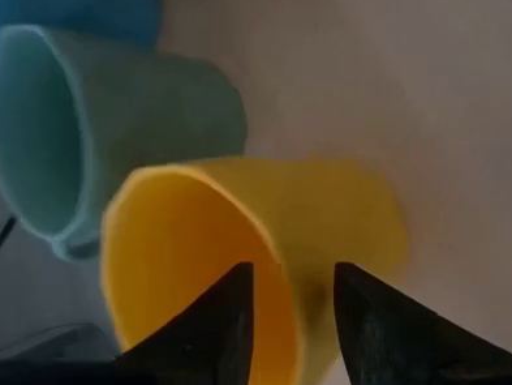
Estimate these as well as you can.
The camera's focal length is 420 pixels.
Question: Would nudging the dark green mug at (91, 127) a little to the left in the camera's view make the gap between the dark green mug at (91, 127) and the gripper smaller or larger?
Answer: larger

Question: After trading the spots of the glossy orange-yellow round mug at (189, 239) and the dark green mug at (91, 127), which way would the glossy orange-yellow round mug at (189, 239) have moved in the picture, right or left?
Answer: left

